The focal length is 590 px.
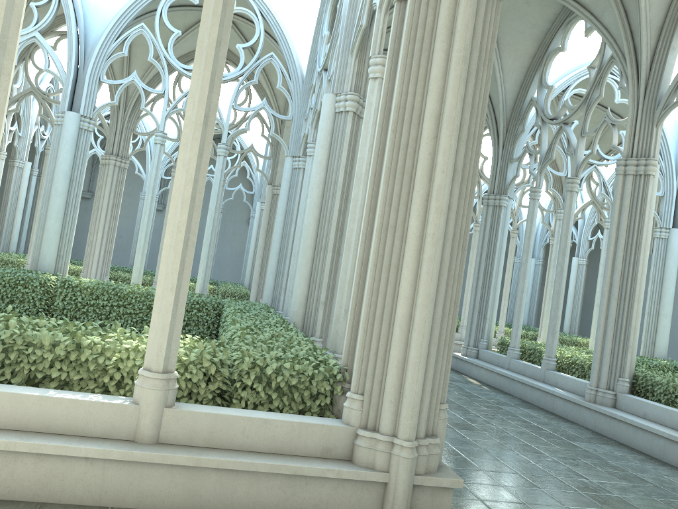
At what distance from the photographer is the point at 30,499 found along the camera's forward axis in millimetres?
3466

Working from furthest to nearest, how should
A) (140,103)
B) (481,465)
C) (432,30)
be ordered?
(140,103), (481,465), (432,30)

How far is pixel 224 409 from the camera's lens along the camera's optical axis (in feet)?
13.0

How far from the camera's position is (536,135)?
44.8 ft

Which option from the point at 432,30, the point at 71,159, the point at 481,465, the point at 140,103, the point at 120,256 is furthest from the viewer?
the point at 120,256

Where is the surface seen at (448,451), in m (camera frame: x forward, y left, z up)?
(6.06, -1.13, -2.03)

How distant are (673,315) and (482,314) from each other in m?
15.5

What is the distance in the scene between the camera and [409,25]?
423 centimetres

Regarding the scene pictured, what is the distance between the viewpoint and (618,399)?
8487 mm

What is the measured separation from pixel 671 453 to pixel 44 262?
1074 centimetres

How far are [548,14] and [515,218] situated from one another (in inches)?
307

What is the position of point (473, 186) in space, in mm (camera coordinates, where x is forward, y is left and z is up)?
(4296, -981, 496)

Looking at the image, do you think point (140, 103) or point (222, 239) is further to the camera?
point (222, 239)

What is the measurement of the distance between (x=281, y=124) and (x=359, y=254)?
13.0 metres

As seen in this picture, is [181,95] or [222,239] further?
[222,239]

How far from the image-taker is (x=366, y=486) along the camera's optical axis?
3.88 m

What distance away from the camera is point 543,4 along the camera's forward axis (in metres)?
11.7

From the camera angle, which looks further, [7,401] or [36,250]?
[36,250]

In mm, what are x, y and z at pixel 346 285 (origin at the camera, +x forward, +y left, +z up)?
(6291, -82, -337)

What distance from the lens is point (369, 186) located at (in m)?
4.58

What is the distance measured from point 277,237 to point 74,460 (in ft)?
29.5

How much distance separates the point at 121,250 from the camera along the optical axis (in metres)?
28.2

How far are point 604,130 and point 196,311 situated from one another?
13.4m
